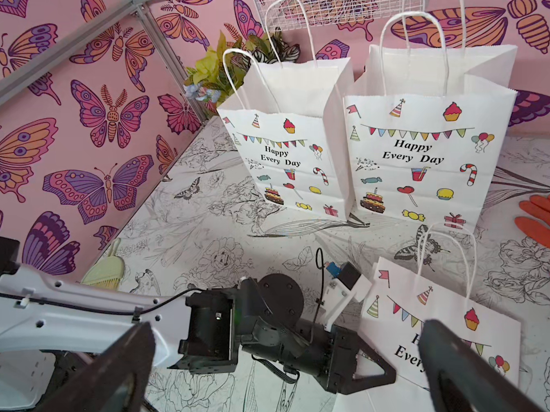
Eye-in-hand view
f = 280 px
Given the gripper's current pointing direction, how far ahead of the fingertips is the bag @ <282, 118> (centimeters)? Answer in a sentence.
=> To be level with the bag @ <282, 118>, the gripper must still advance 36.4 centimeters.
how much left or right till im lined up with the bag @ <282, 118>
Use centimeters. Answer in a sentence.
=> Laterally, the bag @ <282, 118> lies away from the gripper tips by 0.8 centimeters to the left.
